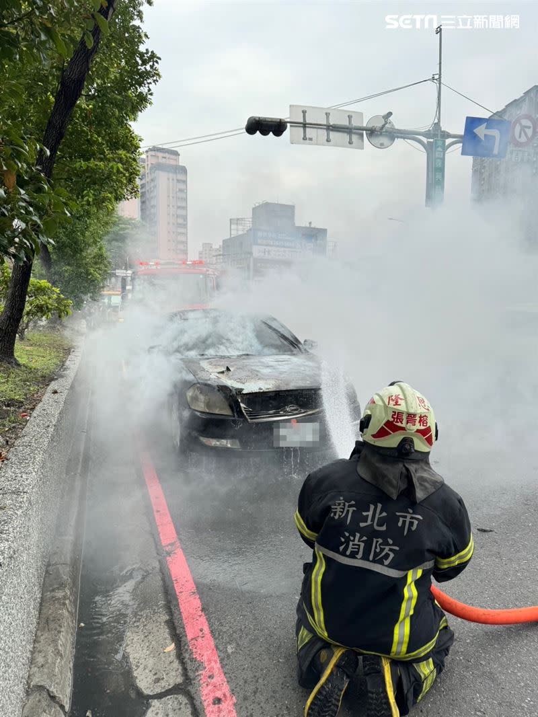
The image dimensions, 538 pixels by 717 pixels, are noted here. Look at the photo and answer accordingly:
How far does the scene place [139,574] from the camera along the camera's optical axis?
323 cm

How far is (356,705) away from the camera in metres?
2.18

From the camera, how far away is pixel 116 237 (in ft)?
161

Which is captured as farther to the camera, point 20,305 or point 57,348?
point 57,348

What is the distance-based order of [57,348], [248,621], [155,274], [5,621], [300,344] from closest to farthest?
[5,621]
[248,621]
[300,344]
[57,348]
[155,274]

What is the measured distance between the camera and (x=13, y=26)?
301 cm

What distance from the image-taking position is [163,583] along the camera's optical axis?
3.12 metres

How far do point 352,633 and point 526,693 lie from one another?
36.9 inches

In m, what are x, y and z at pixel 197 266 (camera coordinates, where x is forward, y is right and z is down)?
(14.73, -2.12, -2.74)

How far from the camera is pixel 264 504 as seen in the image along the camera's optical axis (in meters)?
4.14

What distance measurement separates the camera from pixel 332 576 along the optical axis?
2.03 metres

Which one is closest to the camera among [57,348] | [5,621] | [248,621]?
[5,621]

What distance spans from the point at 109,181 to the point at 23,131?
16.9 feet

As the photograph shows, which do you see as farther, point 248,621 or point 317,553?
point 248,621

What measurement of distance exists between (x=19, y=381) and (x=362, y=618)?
535 cm

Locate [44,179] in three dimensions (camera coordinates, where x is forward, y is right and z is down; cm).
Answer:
(262, -119, -94)

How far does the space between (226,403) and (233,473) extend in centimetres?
68

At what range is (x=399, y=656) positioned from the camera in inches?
78.5

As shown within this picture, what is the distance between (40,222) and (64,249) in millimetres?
14340

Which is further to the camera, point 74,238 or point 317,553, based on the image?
point 74,238

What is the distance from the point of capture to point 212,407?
14.2 feet

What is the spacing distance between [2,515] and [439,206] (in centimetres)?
1456

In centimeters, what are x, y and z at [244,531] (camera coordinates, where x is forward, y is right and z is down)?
(372, -18, 129)
